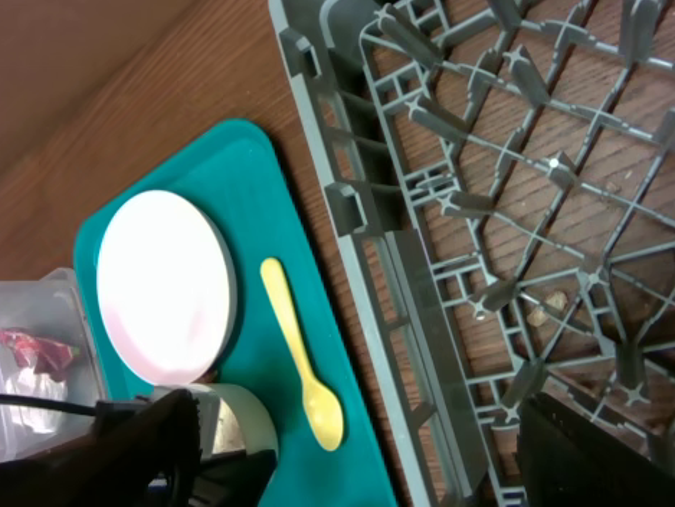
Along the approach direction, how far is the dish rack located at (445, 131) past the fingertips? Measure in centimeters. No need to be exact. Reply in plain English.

Only counting the approach direction, the dish rack located at (445, 131) is forward of the fingertip plane by 21cm.

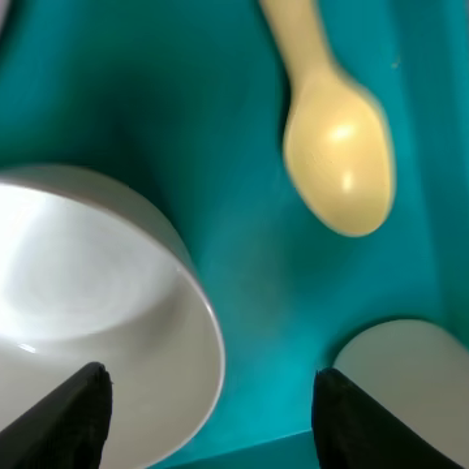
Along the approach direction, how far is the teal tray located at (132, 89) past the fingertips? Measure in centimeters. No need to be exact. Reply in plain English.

Only counting the approach direction, the teal tray located at (132, 89) is forward of the fingertip plane by 7cm.

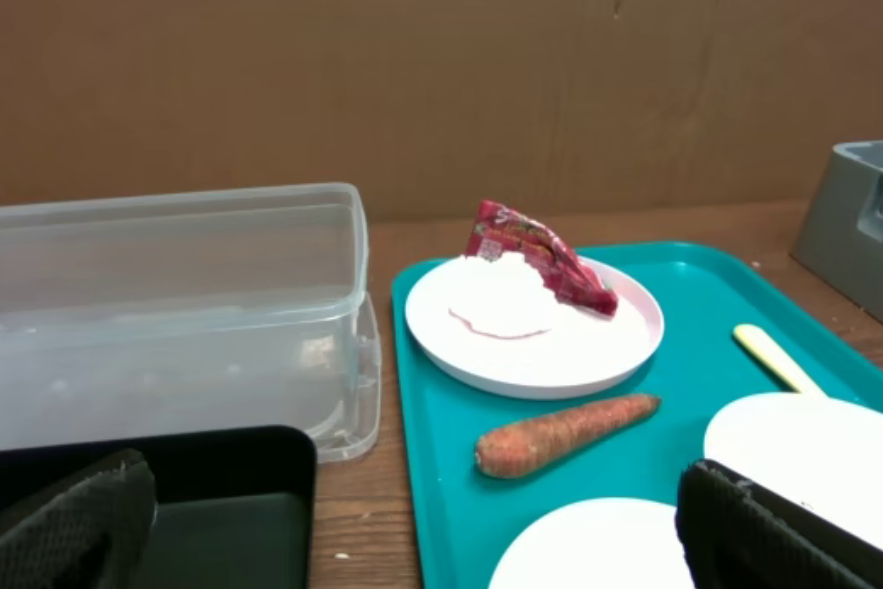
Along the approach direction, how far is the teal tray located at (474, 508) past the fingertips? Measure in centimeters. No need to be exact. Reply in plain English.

Only counting the approach direction, the teal tray located at (474, 508) is forward of the fingertip plane by 13cm.

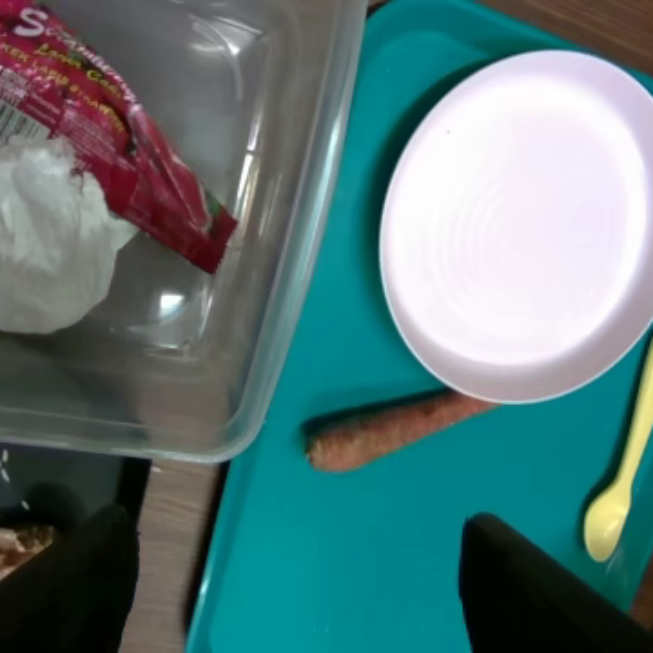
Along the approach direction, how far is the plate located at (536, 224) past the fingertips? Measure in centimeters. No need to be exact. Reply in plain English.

Only counting the approach direction, the plate located at (536, 224) is forward of the fingertip plane by 26cm.

